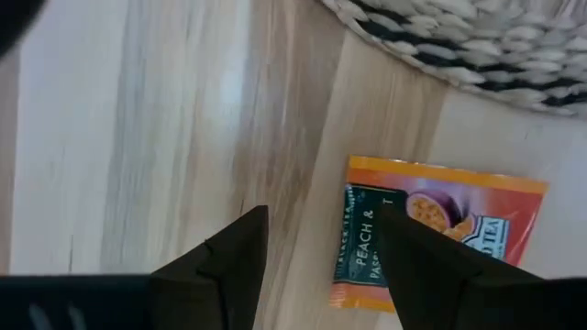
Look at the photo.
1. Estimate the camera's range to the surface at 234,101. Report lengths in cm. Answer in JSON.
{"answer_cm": 12}
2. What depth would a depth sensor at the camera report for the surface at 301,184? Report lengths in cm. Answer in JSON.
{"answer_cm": 12}
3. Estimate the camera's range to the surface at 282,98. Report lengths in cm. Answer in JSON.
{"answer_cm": 12}
